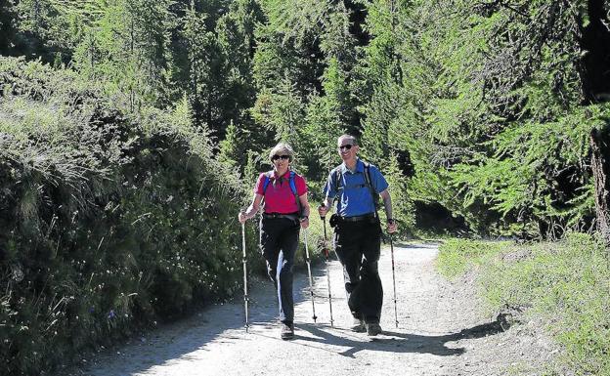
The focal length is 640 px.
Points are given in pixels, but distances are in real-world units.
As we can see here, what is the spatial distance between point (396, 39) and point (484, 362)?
119 ft

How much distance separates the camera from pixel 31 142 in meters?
7.41

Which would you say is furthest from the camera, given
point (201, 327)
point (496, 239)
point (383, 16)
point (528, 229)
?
point (383, 16)

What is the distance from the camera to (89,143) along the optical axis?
28.2 ft

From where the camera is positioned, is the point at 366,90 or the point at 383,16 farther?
the point at 366,90

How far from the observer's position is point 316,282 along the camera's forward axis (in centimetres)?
1377

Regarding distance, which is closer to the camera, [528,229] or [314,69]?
[528,229]

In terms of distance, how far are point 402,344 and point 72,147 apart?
15.7ft

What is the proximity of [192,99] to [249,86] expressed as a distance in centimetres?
792

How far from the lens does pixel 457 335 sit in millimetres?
7973

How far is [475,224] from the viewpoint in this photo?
24.8 meters

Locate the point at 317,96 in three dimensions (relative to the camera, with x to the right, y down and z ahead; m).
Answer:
(1.07, -8.06, 56.22)

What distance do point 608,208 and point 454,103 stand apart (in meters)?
3.08

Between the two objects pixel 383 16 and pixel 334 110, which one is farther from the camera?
pixel 334 110

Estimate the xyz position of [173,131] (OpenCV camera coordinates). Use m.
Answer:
(-2.23, -0.96, 10.88)

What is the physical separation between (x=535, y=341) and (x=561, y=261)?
2.14 m

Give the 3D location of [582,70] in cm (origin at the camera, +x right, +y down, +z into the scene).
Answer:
(394, -167, 910)

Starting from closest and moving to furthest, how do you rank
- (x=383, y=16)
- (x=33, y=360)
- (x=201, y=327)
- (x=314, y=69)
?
1. (x=33, y=360)
2. (x=201, y=327)
3. (x=383, y=16)
4. (x=314, y=69)

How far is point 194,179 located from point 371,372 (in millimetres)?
5962

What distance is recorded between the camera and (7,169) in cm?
677

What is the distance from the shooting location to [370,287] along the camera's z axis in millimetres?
8109

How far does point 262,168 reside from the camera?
58250 millimetres

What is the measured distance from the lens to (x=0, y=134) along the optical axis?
7.06m
